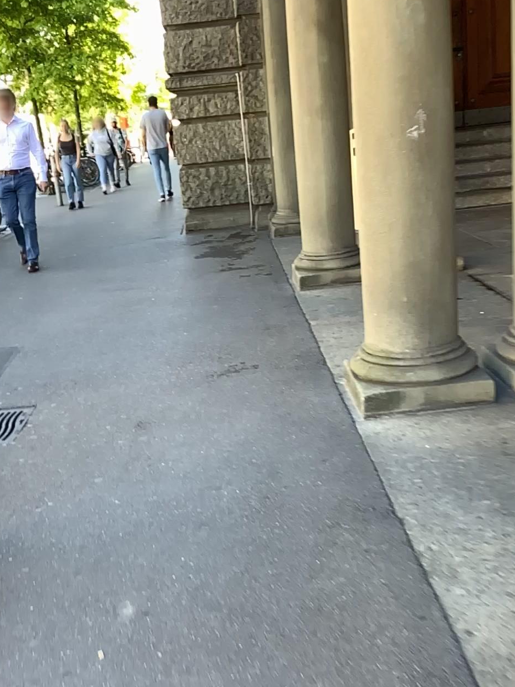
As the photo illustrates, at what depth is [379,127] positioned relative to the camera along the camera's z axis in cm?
364

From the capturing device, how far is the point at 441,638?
7.26 feet

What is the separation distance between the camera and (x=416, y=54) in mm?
3610

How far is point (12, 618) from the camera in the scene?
254cm

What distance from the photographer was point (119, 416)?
4.28m

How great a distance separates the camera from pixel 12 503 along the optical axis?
3.41 meters

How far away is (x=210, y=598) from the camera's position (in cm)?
254

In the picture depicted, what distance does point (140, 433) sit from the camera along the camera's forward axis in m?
4.03

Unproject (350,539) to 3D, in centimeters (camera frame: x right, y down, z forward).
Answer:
(30, 62, 279)

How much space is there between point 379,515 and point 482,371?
1189 millimetres

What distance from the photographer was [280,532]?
2.90 metres

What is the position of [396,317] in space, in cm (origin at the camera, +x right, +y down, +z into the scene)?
(60, -11, 386)

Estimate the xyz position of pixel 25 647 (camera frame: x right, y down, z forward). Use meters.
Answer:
(-0.64, 0.83, 2.38)
